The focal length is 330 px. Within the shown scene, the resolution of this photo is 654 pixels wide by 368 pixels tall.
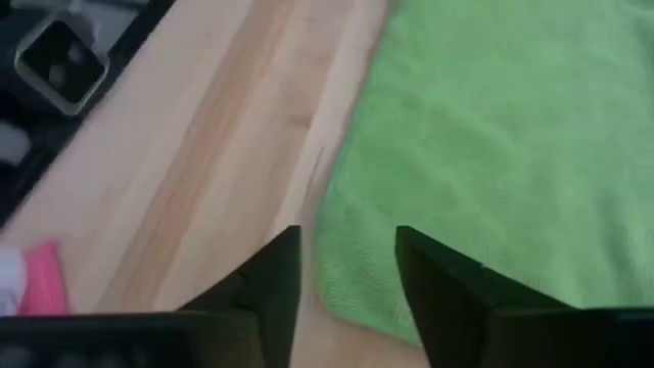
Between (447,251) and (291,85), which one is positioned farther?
(291,85)

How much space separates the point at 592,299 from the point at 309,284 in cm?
13.5

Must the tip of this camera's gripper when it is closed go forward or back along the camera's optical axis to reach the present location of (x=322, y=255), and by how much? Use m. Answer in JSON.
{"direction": "forward", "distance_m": 0.059}

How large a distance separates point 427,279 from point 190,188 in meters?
0.146

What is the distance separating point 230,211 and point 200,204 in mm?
17

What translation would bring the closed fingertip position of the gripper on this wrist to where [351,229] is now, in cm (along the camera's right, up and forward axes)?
(0.2, -0.5, 6.4)

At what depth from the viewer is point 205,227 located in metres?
0.175

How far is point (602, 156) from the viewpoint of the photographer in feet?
0.624

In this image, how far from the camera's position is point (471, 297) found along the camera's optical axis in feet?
0.212

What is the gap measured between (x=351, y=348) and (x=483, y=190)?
109 millimetres

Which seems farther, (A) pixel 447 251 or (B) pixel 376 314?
(B) pixel 376 314

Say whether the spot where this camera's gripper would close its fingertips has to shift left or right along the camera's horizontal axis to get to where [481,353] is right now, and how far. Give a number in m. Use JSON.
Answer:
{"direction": "right", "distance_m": 0.019}

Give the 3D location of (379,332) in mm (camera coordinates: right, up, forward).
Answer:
(24, -67, 151)

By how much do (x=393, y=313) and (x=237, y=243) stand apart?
0.277 feet

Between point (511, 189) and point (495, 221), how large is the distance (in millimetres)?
23

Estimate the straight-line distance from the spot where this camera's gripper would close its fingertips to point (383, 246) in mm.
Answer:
64

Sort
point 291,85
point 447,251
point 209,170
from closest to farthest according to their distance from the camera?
point 447,251, point 209,170, point 291,85

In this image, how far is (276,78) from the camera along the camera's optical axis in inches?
8.71

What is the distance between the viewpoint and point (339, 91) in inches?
8.48

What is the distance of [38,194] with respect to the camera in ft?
0.608

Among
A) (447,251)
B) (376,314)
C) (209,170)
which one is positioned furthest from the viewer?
(209,170)

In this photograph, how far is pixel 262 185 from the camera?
0.610ft

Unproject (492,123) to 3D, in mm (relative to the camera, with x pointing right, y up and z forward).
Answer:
(101, 38, 202)

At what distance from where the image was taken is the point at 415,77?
0.721 feet

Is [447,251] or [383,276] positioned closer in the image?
[447,251]

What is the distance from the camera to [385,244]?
170mm

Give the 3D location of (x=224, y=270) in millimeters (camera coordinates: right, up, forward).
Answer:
(-51, -42, 165)
